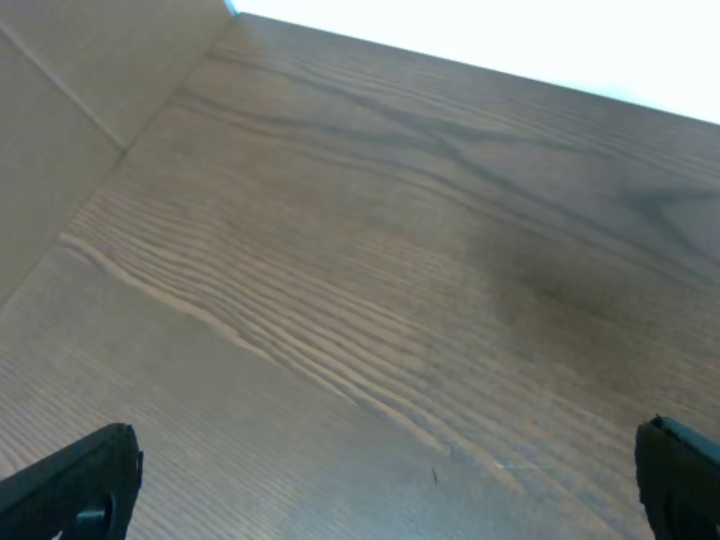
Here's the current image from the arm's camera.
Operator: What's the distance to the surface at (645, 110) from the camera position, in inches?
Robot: The depth is 17 in.
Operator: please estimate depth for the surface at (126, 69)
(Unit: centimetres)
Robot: Approximately 53 cm.
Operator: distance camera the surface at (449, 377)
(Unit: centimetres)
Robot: 37 cm or so.
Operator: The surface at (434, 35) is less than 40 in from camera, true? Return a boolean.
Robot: true
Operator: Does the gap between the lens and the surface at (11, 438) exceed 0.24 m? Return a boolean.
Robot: true
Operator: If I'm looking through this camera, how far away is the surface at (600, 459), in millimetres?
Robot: I'd estimate 322 mm.
